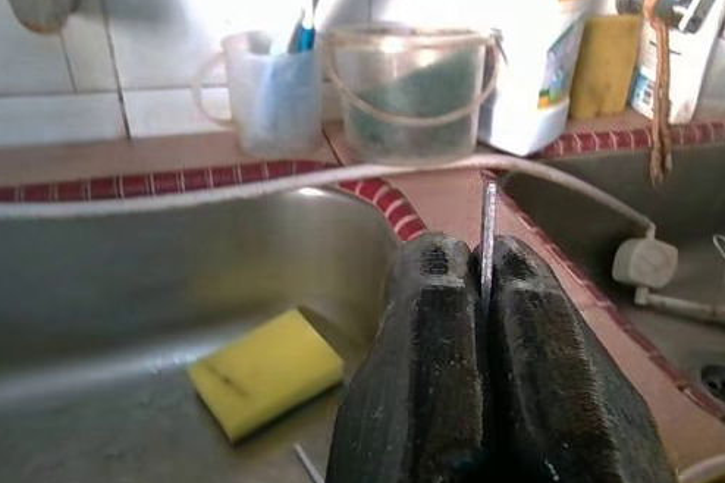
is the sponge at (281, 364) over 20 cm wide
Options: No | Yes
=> No
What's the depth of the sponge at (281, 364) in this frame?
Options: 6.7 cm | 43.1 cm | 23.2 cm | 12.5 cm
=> 43.1 cm
